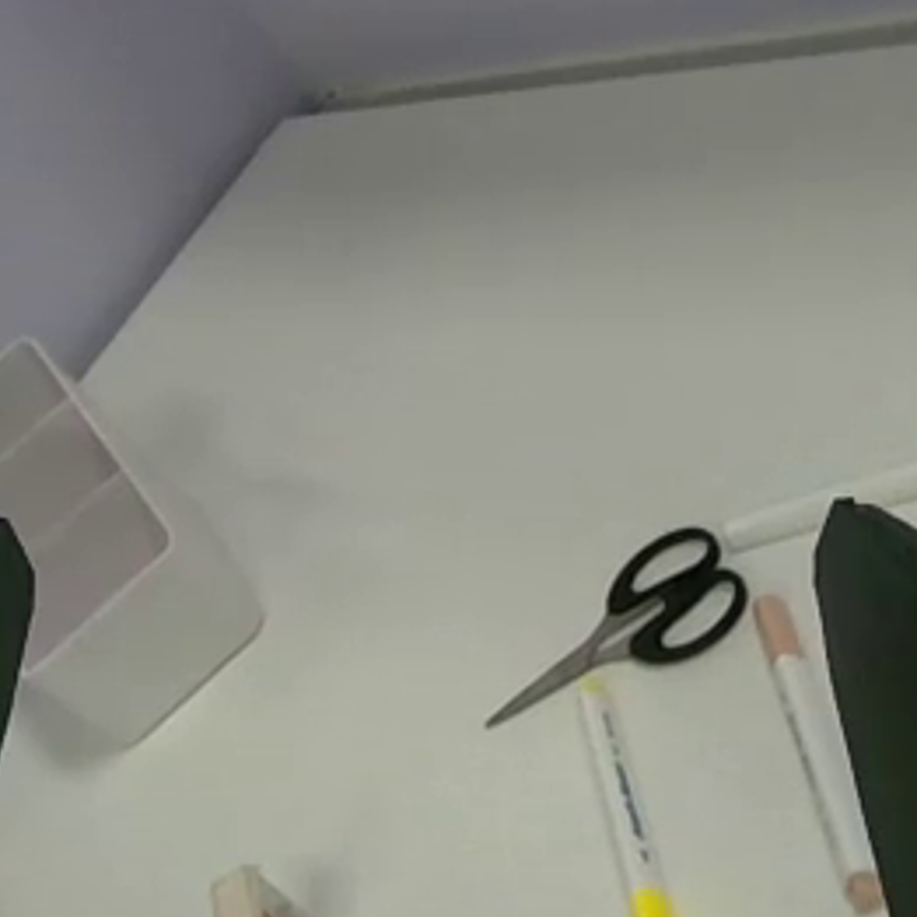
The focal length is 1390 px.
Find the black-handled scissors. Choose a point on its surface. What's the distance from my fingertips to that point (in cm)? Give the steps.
Where the fingertips would meet: pixel (420, 539), depth ~ 14.9 cm
Black-handled scissors: pixel (652, 610), depth ~ 53.6 cm
Forward = object depth - fingertip depth = 53.6 - 14.9 = 38.7 cm
Right of the fingertips ~ 7.6 cm
Down from the fingertips ~ 7.8 cm
Distance = sqrt(forward**2 + right**2 + down**2) = sqrt(38.7**2 + 7.6**2 + 7.8**2) = 40.2 cm
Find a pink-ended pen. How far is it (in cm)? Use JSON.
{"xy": [806, 708], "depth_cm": 46.5}
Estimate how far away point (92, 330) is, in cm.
96.8
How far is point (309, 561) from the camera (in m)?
0.675
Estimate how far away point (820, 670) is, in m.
0.478
